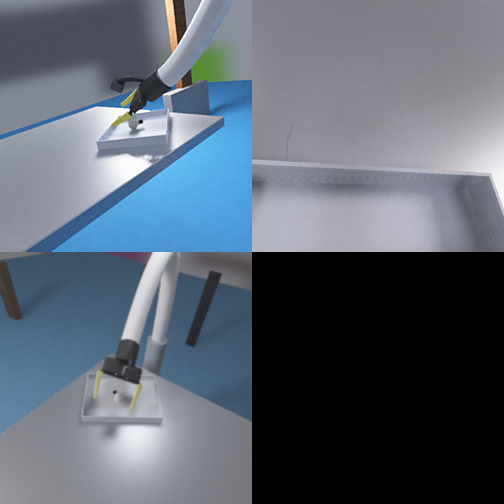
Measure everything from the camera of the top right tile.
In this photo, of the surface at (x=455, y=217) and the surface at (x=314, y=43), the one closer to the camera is the surface at (x=455, y=217).
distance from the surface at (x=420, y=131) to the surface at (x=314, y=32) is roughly 12.5 cm
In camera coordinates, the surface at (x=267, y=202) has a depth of 11.8 cm.
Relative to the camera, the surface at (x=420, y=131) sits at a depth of 18.2 cm.
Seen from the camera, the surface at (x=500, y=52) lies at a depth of 30.1 cm.
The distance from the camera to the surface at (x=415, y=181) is 14.4 cm.
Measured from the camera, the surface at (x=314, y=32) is 20.4 cm away.
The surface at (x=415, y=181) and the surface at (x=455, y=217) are 3.5 cm apart.
